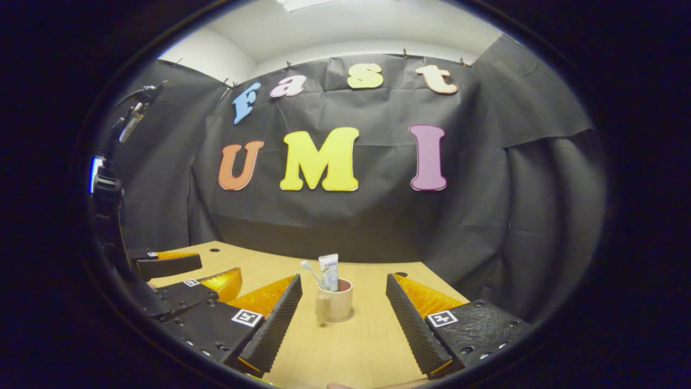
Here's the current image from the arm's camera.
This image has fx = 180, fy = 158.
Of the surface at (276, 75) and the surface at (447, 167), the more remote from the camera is the surface at (276, 75).
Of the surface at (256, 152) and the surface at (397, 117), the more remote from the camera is the surface at (256, 152).
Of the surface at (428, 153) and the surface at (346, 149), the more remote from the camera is the surface at (346, 149).
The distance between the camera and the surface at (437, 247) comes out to 26 in.
